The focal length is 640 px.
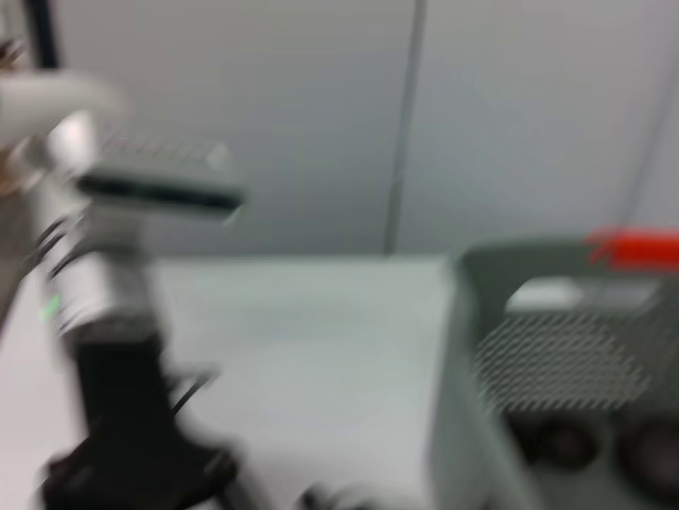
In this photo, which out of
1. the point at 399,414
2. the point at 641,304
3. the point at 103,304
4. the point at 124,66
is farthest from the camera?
the point at 124,66

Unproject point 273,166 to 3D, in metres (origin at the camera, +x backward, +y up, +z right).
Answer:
(-0.783, 0.113, -0.088)

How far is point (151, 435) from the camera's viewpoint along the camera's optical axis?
0.340 meters

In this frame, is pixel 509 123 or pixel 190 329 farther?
pixel 509 123

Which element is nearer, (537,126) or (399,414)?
(399,414)

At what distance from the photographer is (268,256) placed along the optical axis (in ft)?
2.779

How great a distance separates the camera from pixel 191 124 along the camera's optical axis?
0.736 metres

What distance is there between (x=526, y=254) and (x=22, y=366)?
0.430 m

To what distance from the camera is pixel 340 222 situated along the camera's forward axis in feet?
2.758

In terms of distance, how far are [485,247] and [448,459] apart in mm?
139

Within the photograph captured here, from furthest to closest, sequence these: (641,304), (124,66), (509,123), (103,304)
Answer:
(509,123) → (124,66) → (641,304) → (103,304)

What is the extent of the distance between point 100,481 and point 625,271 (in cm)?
36.6

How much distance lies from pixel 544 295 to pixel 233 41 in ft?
1.449

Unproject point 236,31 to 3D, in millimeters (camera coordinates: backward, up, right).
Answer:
(-693, 244, -117)

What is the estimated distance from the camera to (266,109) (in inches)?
29.31

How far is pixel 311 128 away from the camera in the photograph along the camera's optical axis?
30.13 inches

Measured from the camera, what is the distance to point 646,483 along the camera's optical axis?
1.571 ft

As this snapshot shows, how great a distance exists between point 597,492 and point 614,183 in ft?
1.617

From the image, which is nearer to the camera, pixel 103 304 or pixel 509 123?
pixel 103 304

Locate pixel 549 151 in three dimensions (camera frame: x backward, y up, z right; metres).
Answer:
(-0.828, 0.138, 0.260)

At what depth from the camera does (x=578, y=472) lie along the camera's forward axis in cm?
51.5

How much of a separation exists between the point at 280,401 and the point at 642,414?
29.9 cm

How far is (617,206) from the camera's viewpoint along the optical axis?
87.5cm
